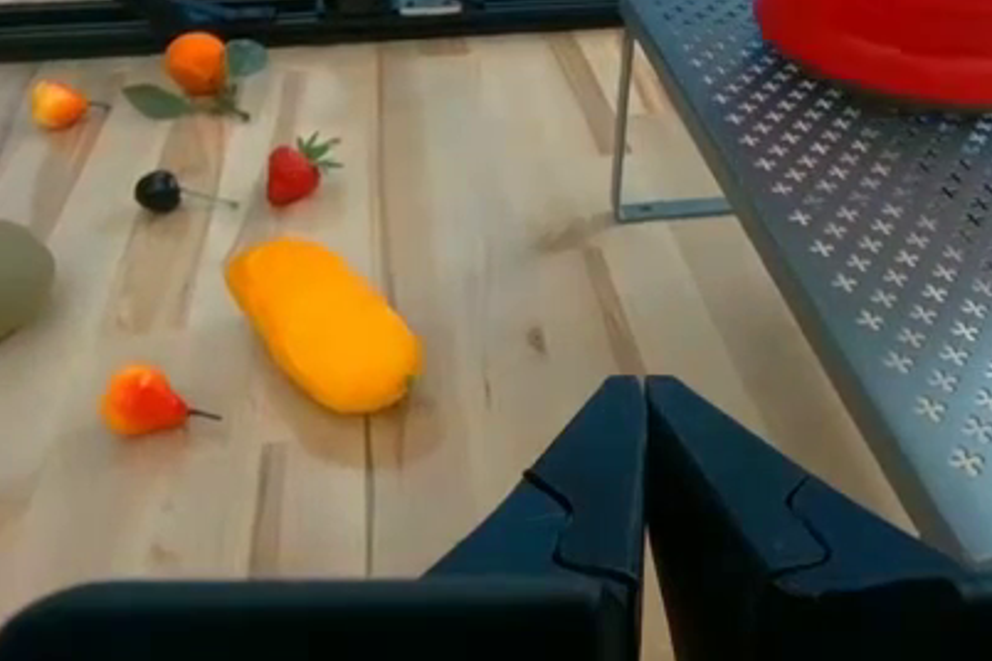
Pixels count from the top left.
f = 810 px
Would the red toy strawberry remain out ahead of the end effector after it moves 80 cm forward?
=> nope
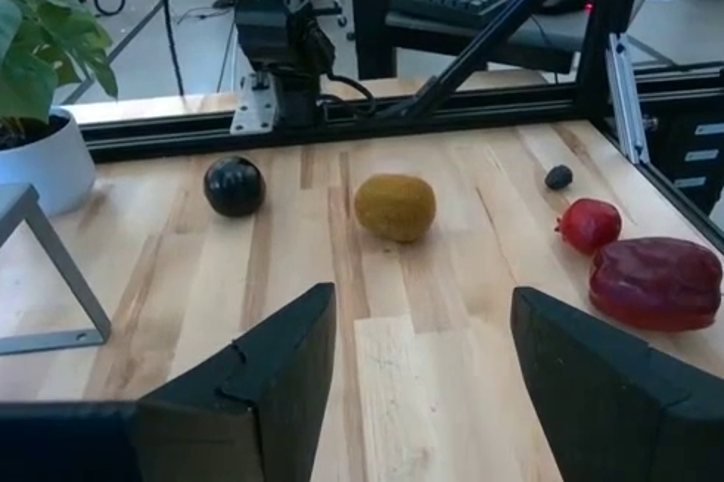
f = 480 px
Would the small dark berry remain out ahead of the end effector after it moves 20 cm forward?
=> yep
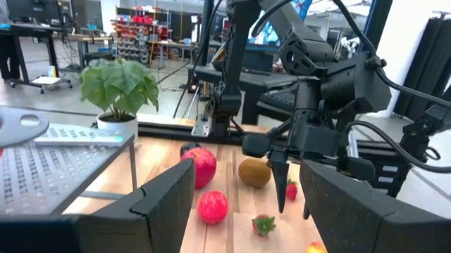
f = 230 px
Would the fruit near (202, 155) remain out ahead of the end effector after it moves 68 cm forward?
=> nope
